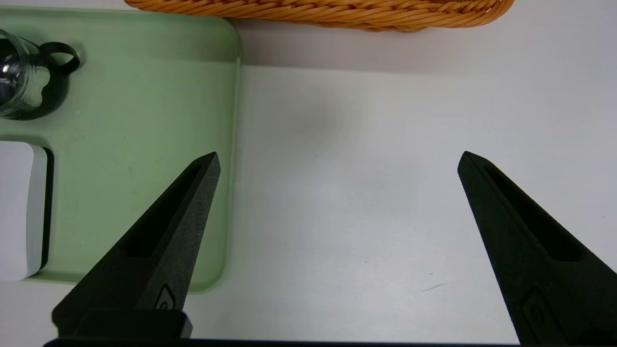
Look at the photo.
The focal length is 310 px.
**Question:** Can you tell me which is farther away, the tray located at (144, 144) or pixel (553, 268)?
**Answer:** the tray located at (144, 144)

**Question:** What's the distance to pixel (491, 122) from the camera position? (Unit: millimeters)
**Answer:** 298 mm

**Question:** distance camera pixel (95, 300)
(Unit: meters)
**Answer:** 0.061 m

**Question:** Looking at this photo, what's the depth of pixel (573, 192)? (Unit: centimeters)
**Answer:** 29.3 cm

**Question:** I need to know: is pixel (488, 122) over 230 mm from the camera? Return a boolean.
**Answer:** true

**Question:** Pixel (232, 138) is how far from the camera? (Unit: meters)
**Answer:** 0.306 m

